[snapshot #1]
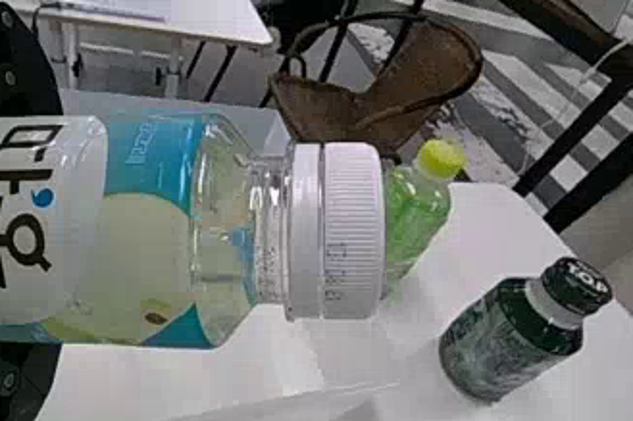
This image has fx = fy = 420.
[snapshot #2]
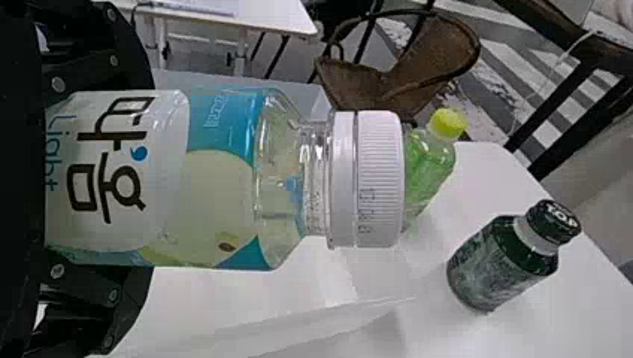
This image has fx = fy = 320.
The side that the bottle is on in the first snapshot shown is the right.
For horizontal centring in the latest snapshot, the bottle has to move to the left.
